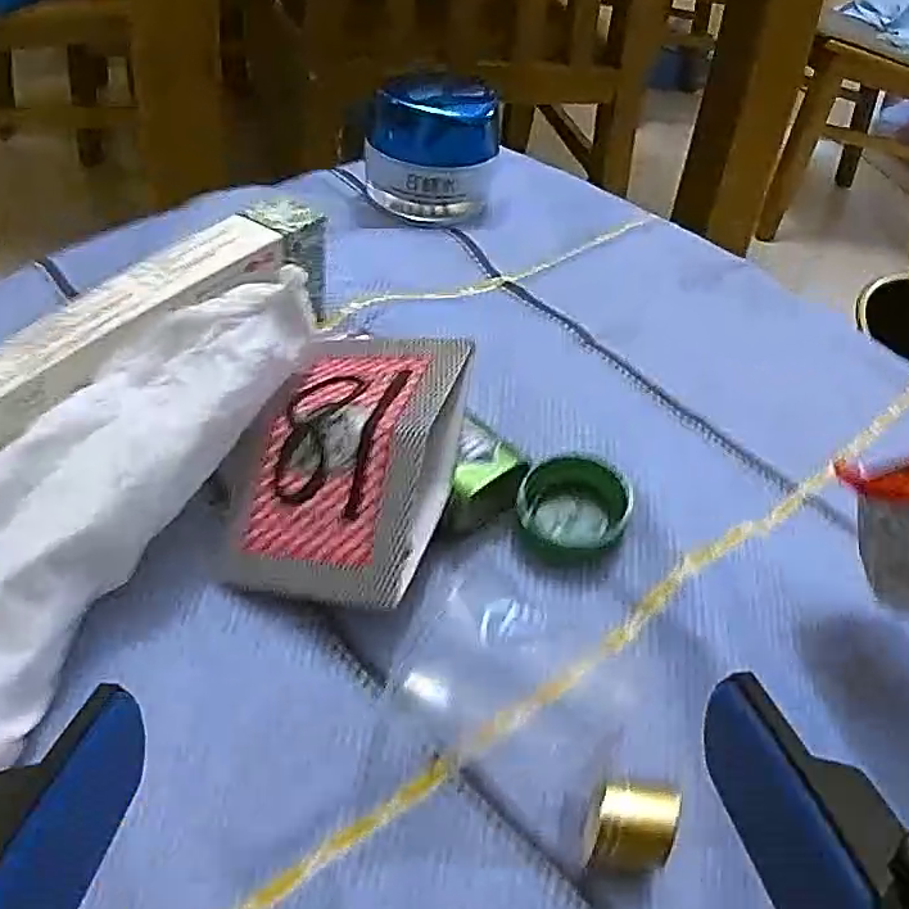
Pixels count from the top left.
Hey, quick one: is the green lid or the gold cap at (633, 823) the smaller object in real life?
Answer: The gold cap
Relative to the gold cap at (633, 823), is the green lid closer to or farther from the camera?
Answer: Farther
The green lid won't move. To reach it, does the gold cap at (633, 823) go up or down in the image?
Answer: Up
